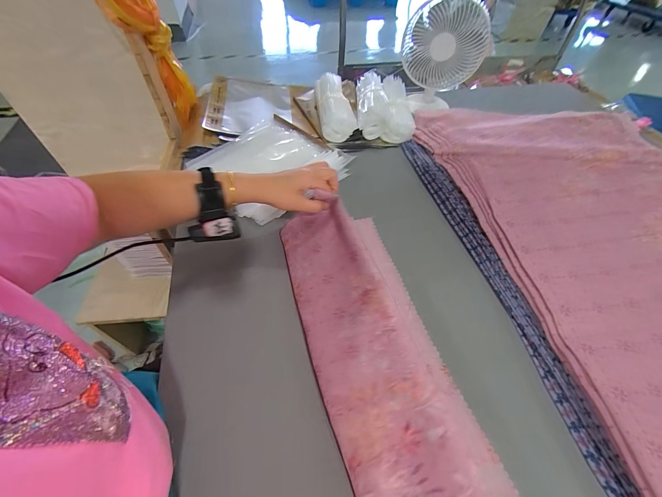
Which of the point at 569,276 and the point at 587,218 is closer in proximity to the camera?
the point at 569,276

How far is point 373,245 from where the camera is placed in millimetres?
526

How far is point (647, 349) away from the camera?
38.9 centimetres

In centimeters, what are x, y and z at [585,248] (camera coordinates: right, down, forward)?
(42.8, 0.0, 49.3)

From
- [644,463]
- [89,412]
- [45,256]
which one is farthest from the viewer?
[644,463]

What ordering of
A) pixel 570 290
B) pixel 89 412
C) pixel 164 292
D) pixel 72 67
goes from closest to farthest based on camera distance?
pixel 89 412
pixel 570 290
pixel 72 67
pixel 164 292

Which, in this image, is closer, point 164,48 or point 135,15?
point 135,15

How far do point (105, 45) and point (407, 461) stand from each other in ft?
2.561

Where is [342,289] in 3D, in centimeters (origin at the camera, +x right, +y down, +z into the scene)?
(1.6, 5.8, 41.1)

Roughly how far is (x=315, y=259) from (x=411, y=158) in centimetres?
37.4

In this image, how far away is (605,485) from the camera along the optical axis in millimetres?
333

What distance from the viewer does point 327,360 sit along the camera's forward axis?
373 mm

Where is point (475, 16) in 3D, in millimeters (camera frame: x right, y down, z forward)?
(288, -463, 585)

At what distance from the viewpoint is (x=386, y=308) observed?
354 millimetres

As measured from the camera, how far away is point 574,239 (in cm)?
50.4

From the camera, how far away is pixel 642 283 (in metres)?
0.454

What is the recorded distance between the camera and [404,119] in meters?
0.666

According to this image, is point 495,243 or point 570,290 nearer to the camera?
point 570,290

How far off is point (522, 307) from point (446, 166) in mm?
307

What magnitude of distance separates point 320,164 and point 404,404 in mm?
360

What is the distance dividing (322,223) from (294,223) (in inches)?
2.25

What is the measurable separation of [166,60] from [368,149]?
45.3 centimetres

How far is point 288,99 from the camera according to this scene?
0.813 meters
